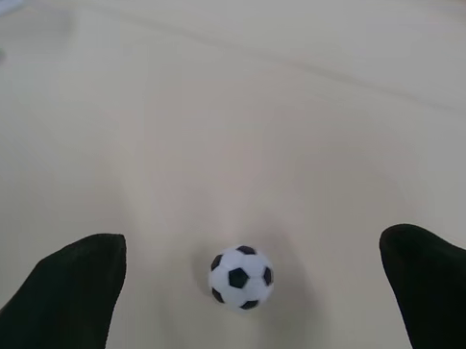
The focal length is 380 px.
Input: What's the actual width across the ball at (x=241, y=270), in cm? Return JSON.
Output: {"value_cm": 2.3}
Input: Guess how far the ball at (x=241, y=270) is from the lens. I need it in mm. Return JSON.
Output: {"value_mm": 133}
